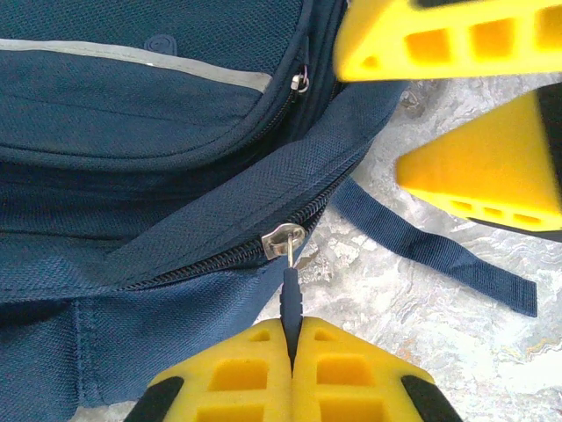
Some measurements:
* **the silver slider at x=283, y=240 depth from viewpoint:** 112 mm
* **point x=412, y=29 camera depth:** 68 mm
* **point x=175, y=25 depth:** 154 mm
